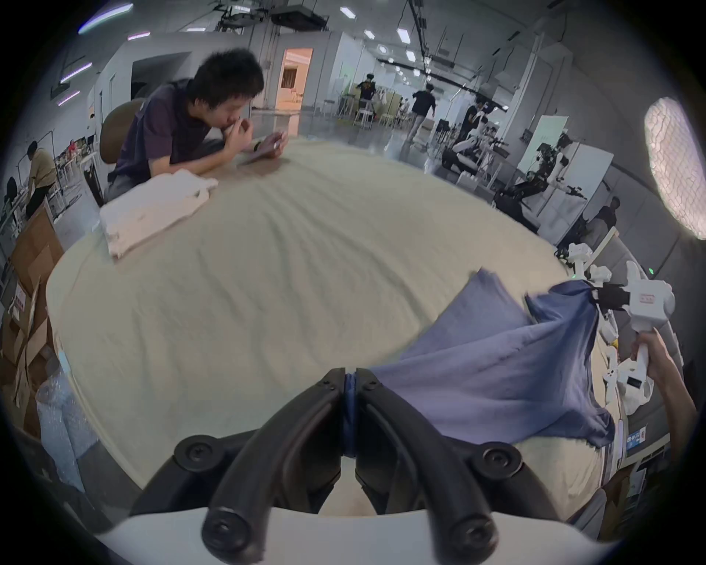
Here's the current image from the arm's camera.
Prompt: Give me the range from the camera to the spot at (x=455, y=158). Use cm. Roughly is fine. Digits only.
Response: 294

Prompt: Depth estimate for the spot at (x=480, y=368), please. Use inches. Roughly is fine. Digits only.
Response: 9

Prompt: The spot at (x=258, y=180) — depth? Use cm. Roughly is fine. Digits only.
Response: 44

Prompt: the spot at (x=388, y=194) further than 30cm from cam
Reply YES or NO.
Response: YES

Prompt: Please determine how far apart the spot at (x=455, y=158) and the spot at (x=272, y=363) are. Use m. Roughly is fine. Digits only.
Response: 4.01

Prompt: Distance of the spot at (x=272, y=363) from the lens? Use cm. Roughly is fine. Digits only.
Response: 20

